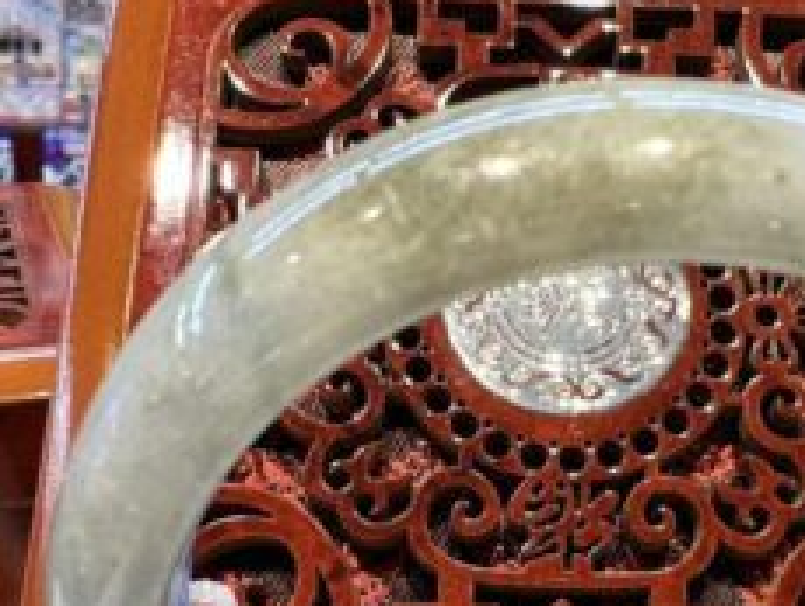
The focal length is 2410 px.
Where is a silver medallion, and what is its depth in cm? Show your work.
Position in the image: (575, 338)
Opposite edges: (456, 352), (691, 317)
Size in the image = √((691 − 456)² + (352 − 317)²) = 238 px
Real size ≈ 2.7 cm
Depth = focal length × real size ÷ size in the image = 2410 × 2.7 ÷ 238 = 27.3 cm
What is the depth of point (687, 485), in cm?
27.2
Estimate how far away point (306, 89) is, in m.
0.276
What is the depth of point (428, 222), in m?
0.182
